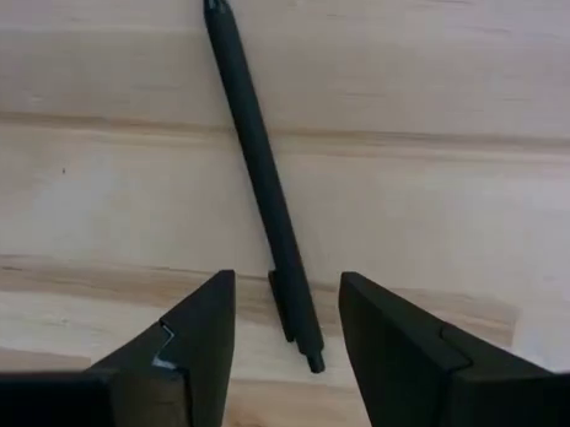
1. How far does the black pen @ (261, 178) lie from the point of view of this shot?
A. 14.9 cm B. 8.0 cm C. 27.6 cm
A
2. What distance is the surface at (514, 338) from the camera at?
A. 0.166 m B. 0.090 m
A
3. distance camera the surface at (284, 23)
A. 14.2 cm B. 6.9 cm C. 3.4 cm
A
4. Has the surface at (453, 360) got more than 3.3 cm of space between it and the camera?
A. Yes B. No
A
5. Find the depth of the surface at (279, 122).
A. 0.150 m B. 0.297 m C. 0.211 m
A
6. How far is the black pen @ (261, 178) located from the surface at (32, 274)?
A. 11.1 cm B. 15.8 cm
A
